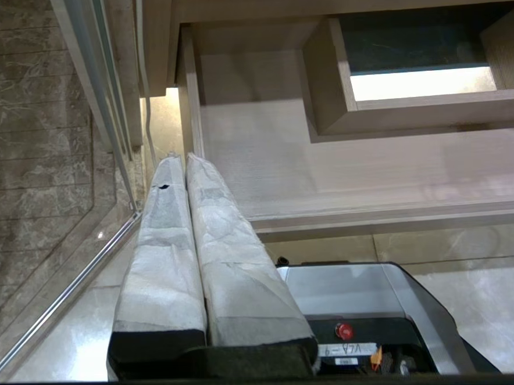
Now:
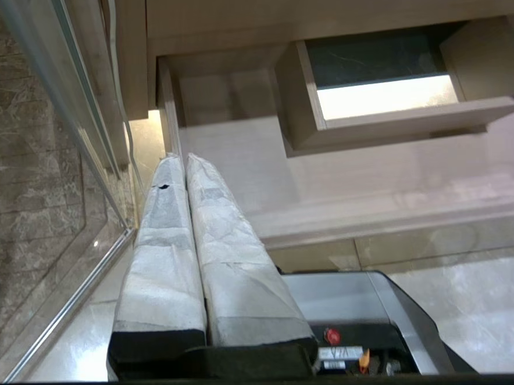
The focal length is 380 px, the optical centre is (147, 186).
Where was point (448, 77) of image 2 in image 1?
[487, 67]
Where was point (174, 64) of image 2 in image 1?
[197, 36]
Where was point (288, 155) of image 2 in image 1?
[312, 140]
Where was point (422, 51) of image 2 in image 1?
[460, 40]
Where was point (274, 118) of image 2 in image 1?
[299, 100]
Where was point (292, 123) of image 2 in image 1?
[318, 106]
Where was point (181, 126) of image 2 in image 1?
[202, 104]
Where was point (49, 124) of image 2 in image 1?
[61, 101]
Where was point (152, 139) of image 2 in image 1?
[167, 121]
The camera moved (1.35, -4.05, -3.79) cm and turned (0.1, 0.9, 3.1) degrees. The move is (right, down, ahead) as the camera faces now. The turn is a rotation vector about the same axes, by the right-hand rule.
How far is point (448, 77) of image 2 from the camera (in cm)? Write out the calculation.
Match in image 1: (487, 67)
Lens distortion: small
With the camera's turn undone = (487, 67) rotated by (-0.1, -0.9, -3.1) degrees = (469, 52)
Shift in y = 52 − 77 = -25 px
Pixels from centre = 52 − 186 = -134 px
Depth = (focal length × move down − pixels from centre × move ahead) / shift = (380 × (-4.05) − (-134) × (-3.79)) / (-25) = (-1539 − 507.86) / (-25) = -2046.86 / (-25) = 81.9 cm
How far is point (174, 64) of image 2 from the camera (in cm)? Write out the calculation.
Match in image 1: (197, 36)
Lens distortion: small
With the camera's turn undone = (197, 36) rotated by (-0.1, -0.9, -3.1) degrees = (183, 35)
Shift in y = 35 − 64 = -29 px
Pixels from centre = 35 − 186 = -151 px
Depth = (focal length × move down − pixels from centre × move ahead) / shift = (380 × (-4.05) − (-151) × (-3.79)) / (-29) = (-1539 − 572.29) / (-29) = -2111.29 / (-29) = 72.8 cm
